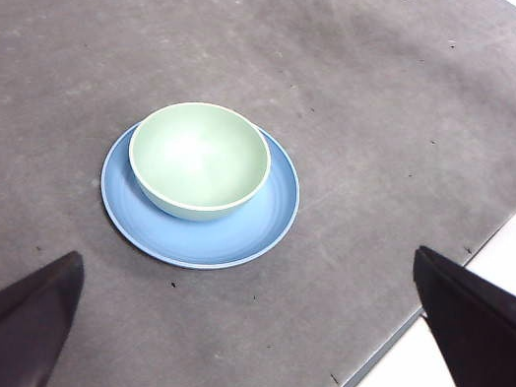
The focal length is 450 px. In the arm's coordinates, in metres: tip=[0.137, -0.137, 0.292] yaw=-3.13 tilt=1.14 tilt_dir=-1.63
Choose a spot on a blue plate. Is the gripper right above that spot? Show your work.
Blue plate: pixel (228, 241)
Spot straight below the gripper: below the image
Error right in the image ≈ 0.019 m
Error up in the image ≈ 0.178 m
Image right, in the arm's axes = (cos(yaw), sin(yaw)) = (cos(-3.13), sin(-3.13)) = (-1.000, -0.012)
Image up, in the arm's axes = (-sin(yaw), cos(yaw)) = (0.012, -1.000)
Move = error right · image right + error up · image up = 0.019 · (-1.000, -0.012) + 0.178 · (0.012, -1.000) = (-0.017, -0.178) m
Target = tip + move = (0.137, -0.137) + (-0.017, -0.178) = (0.120, -0.315) m
Distance to move = √((-0.017)² + (-0.178)²) = 0.179 m
Lined up (within 0.02 m)? 0.179 ≥ 0.02, so no
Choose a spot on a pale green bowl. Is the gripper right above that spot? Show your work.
Pale green bowl: pixel (200, 162)
Spot straight below the gripper: below the image
Error right in the image ≈ -0.017 m
Error up in the image ≈ 0.268 m
Image right, in the arm's axes = (cos(yaw), sin(yaw)) = (cos(-3.13), sin(-3.13)) = (-1.000, -0.012)
Image up, in the arm's axes = (-sin(yaw), cos(yaw)) = (0.012, -1.000)
Move = error right · image right + error up · image up = -0.017 · (-1.000, -0.012) + 0.268 · (0.012, -1.000) = (0.020, -0.268) m
Target = tip + move = (0.137, -0.137) + (0.020, -0.268) = (0.157, -0.405) m
Distance to move = √(0.020² + (-0.268)²) = 0.269 m
Lined up (within 0.02 m)? 0.269 ≥ 0.02, so no
